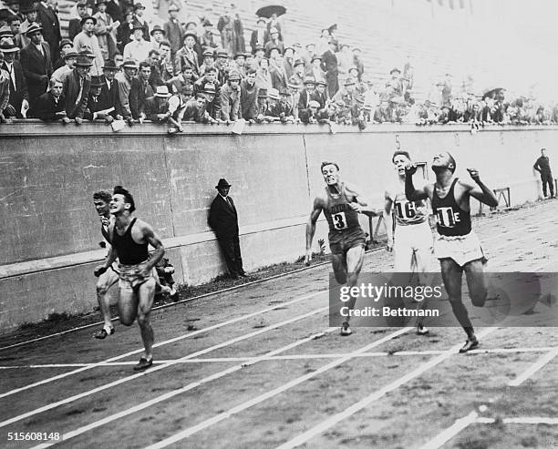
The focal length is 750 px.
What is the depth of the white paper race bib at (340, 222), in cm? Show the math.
Opposite edges: (337, 212), (341, 230)
Real size ≈ 22.9 cm
Apparent size = sqrt((341 - 337)^2 + (230 - 212)^2) = 18 px
Distance from the camera = focal length * real size / apparent size = 750 * 22.9 / 18 = 954.2 cm
